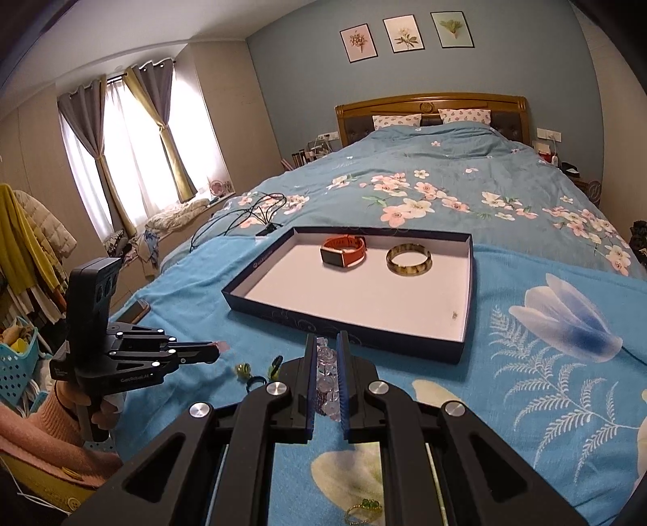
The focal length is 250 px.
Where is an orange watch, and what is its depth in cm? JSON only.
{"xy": [333, 254], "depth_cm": 34.7}
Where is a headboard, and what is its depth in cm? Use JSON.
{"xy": [354, 117], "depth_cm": 201.4}
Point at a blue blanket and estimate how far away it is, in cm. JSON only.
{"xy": [457, 176], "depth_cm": 83.6}
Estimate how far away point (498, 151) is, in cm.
114.1
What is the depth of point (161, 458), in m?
0.042
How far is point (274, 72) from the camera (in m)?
2.077
